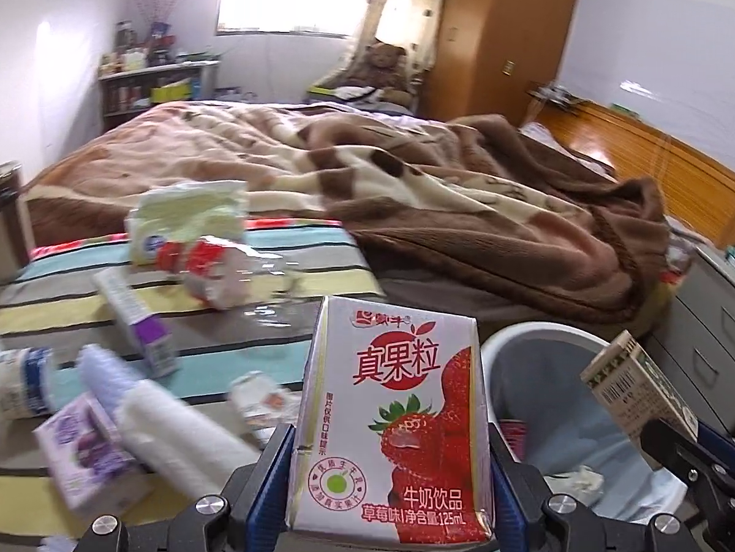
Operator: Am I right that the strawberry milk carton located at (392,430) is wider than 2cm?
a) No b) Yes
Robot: b)
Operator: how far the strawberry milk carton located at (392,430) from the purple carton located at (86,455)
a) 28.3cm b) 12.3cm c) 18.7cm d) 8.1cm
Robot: c)
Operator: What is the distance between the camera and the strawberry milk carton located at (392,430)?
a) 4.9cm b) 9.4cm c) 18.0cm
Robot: b)
